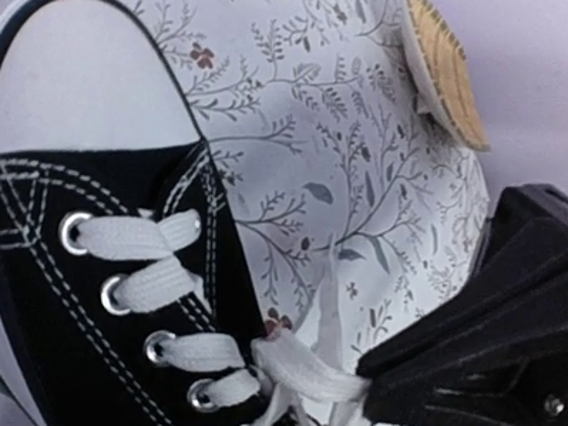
- What's the z-distance of the spot at 194,250 from the camera (inches)?
- roughly 5 inches
- What depth does the camera see the spot at 229,230 at (inches)?
- roughly 6 inches
- Now determine: the spot at 366,167 or the spot at 16,146, which is farther from the camera?
- the spot at 366,167
- the spot at 23,93 vs the spot at 555,160, which is further away
- the spot at 555,160
